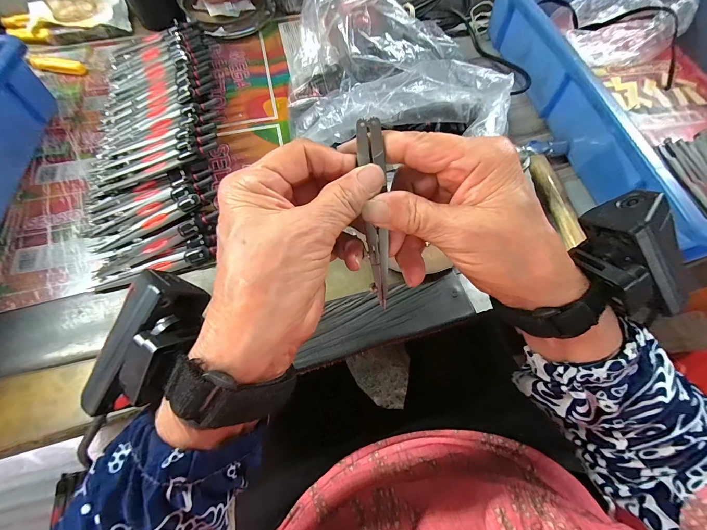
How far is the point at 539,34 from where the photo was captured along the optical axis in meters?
0.353

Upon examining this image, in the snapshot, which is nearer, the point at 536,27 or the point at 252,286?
the point at 252,286

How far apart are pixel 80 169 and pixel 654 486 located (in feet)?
1.954

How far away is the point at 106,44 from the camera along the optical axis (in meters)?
0.451

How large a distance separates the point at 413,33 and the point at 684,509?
18.65 inches

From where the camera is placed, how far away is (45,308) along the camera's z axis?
27.7cm

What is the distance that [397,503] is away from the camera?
24.4 cm

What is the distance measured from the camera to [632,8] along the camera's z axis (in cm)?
44.4

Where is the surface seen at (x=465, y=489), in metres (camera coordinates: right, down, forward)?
(0.087, 0.175, 0.237)

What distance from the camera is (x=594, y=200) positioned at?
332 millimetres

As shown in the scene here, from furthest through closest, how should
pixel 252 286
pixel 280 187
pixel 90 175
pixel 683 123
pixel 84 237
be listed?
pixel 683 123 → pixel 90 175 → pixel 84 237 → pixel 280 187 → pixel 252 286

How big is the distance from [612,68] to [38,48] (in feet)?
2.687

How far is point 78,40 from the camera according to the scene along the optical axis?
17.58 inches

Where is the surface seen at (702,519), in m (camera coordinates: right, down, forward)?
(0.202, 0.148, 0.176)

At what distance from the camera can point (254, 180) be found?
5.80 inches

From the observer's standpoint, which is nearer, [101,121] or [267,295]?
[267,295]

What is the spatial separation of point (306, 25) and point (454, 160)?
1.131ft

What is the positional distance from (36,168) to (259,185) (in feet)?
1.253

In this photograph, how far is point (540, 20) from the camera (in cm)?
34.7

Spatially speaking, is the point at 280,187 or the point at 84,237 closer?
the point at 280,187

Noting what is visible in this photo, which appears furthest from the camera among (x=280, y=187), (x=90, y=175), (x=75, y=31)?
(x=75, y=31)

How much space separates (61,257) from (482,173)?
15.14 inches

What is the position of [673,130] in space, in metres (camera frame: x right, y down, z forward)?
(0.393, -0.165, 0.374)
